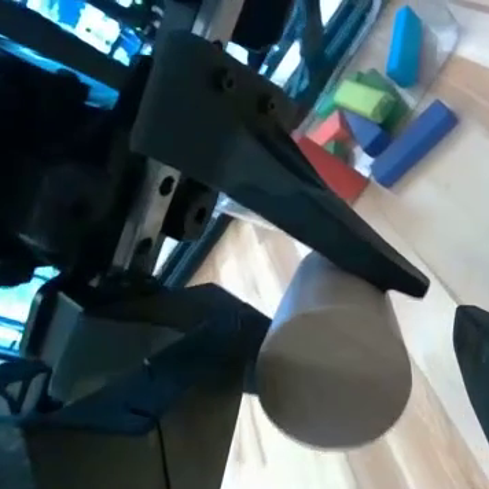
To grab the blue block at x=434, y=122, do I steer left or right? right
Give the straight-line distance between the plain wooden cylinder and the tool tip. In centimeters, please. approx. 2.8 cm
how far up or down should you move the gripper, in its own frame, to line up on the blue block at x=434, y=122? In centimeters, please. 3.3 cm up
Looking at this photo, what's the depth of the blue block at x=434, y=122? In centimeters, please. approx. 33.4 cm
